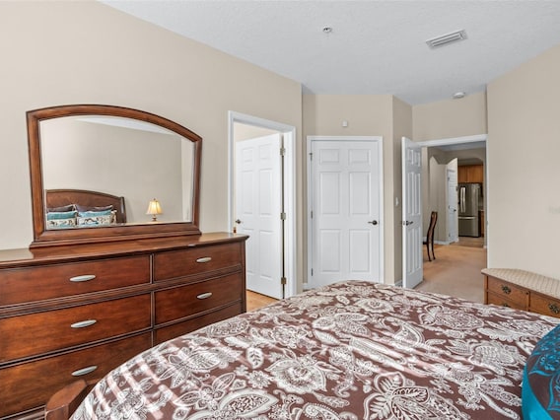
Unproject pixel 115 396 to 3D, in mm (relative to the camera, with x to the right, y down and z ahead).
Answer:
(-445, 505, 815)

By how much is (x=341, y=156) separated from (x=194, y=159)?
2.25 metres

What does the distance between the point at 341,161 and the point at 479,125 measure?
1.99m

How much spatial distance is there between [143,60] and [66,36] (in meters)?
0.53

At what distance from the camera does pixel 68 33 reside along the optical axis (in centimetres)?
208

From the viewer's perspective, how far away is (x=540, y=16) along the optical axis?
257cm

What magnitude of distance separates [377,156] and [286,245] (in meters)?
1.83

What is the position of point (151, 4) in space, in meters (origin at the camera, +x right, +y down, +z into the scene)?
(-0.96, -1.53, 2.26)

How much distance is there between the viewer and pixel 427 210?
806 cm

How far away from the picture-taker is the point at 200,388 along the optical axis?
2.69 feet

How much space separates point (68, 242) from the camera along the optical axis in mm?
1987

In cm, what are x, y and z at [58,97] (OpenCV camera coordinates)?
(-151, -77, 204)

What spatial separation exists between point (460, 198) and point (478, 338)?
1106 cm

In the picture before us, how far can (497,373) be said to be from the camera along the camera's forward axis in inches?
36.1

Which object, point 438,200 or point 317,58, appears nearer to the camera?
point 317,58

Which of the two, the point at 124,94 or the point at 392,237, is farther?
the point at 392,237

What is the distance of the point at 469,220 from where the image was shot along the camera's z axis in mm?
10438

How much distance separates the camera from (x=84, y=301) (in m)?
1.66

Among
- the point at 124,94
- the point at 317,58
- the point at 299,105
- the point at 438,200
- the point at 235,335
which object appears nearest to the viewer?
the point at 235,335

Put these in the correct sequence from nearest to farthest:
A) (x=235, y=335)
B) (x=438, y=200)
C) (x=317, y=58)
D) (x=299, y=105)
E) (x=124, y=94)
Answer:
(x=235, y=335) → (x=124, y=94) → (x=317, y=58) → (x=299, y=105) → (x=438, y=200)

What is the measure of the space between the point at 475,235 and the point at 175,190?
10.7 metres

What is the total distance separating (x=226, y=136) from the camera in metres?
3.05

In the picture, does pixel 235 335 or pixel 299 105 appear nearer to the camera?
pixel 235 335
